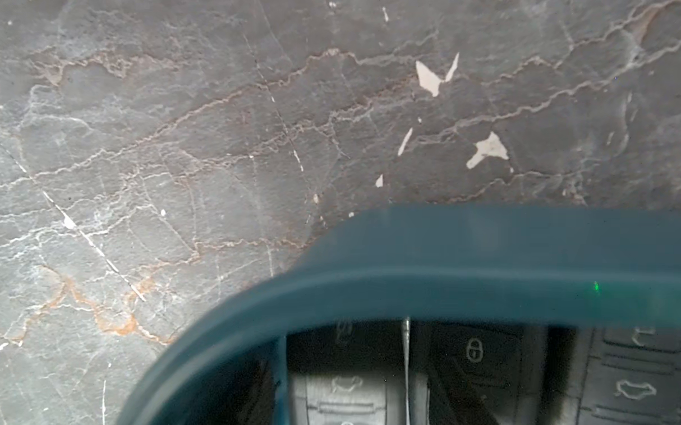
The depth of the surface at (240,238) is 12.2 centimetres.
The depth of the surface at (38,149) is 12.6 centimetres.
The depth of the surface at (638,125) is 9.4 centimetres.
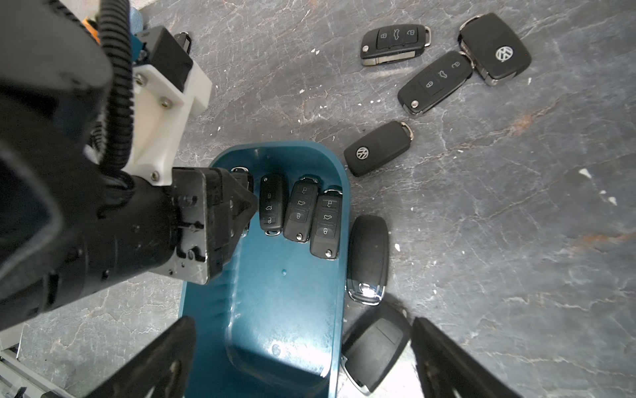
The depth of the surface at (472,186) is 20.5 centimetres.
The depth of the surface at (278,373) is 24.1 centimetres.
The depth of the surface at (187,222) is 13.9 centimetres.
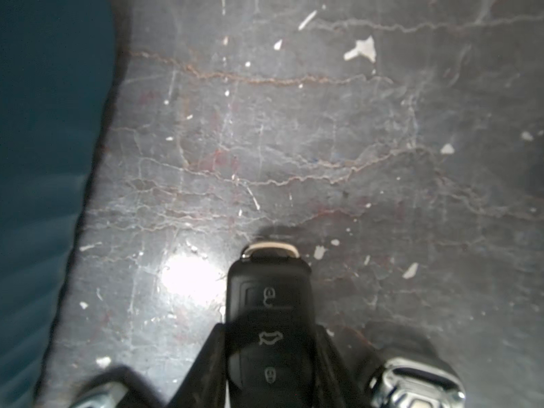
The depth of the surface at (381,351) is 9.2 centimetres.
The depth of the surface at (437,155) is 8.5 centimetres.
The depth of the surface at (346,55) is 8.3 centimetres.
